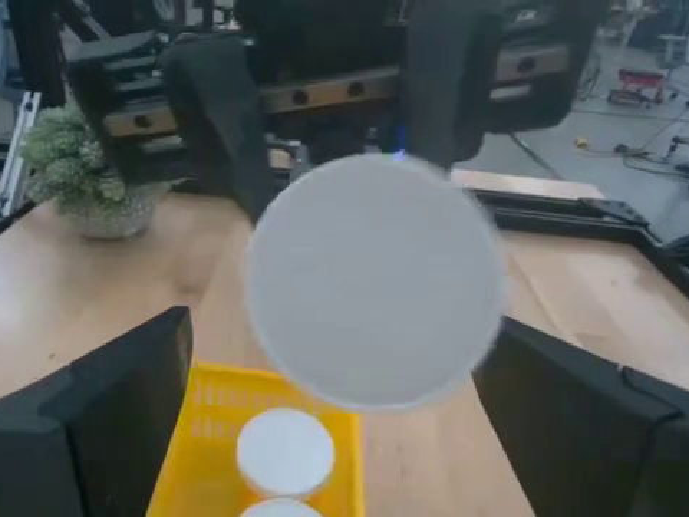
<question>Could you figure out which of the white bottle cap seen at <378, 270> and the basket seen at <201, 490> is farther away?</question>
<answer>basket</answer>
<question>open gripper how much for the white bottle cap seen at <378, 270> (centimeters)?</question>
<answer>3.9</answer>
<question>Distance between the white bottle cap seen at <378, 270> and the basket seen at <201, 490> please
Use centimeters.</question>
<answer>23.7</answer>
